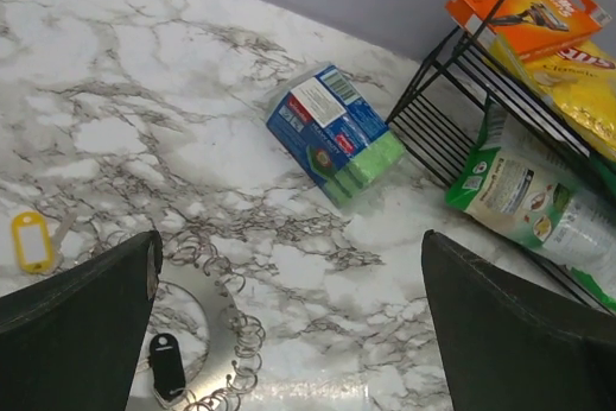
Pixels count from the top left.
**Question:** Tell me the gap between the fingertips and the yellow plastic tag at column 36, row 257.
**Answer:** 27.5 centimetres

